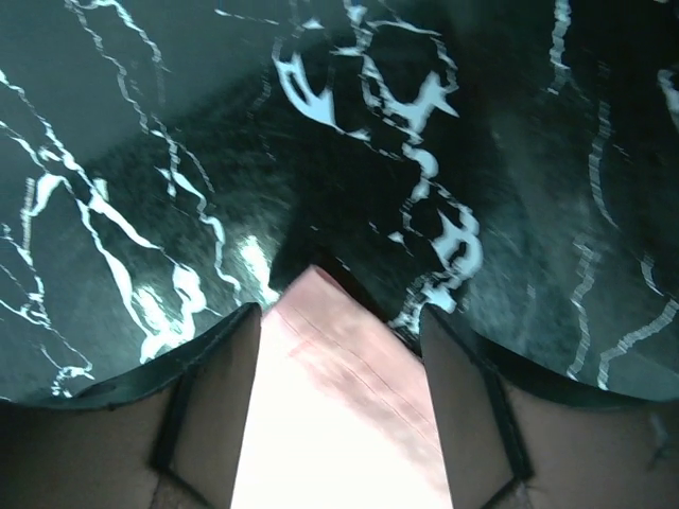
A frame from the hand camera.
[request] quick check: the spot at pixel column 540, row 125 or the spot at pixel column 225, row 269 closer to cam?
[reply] the spot at pixel column 540, row 125
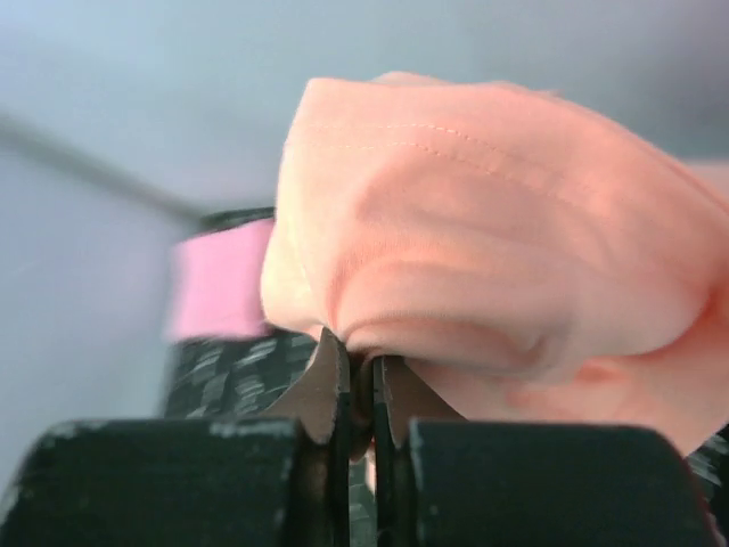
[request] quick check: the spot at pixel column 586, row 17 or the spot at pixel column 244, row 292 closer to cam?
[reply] the spot at pixel column 586, row 17
